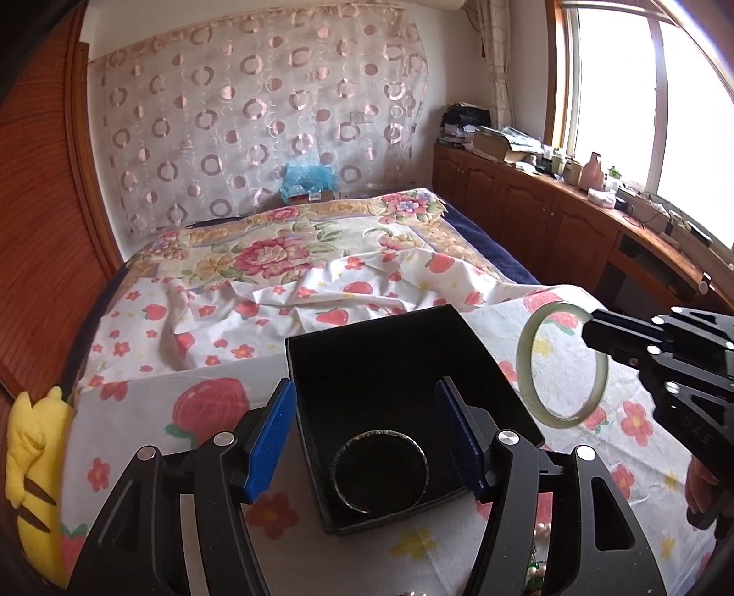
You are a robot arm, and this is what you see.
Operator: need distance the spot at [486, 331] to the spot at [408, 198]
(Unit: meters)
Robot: 1.149 meters
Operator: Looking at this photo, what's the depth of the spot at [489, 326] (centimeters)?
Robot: 27.6 centimeters
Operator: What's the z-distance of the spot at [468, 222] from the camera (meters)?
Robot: 1.134 meters
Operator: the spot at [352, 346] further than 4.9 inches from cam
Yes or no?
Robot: Yes
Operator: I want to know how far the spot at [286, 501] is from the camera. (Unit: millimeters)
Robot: 152 millimeters
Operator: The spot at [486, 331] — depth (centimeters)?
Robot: 27.1 centimeters
